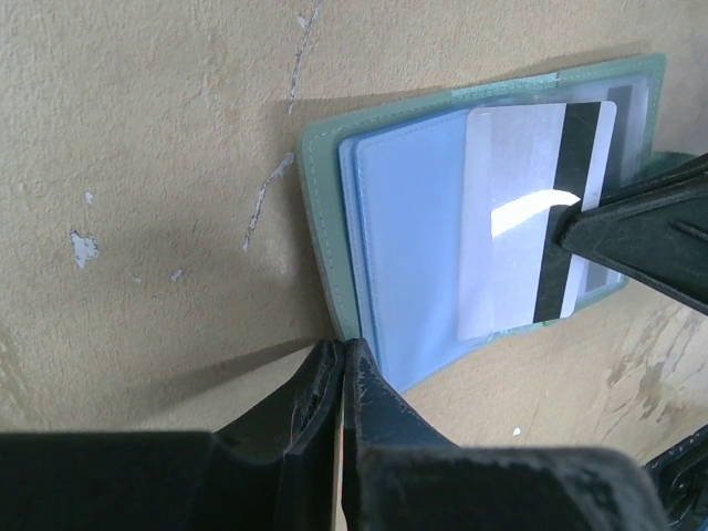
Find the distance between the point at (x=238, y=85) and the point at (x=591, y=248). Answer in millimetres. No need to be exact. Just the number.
133
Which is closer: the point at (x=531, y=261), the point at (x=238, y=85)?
point at (x=238, y=85)
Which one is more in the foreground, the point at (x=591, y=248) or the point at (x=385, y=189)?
point at (x=385, y=189)
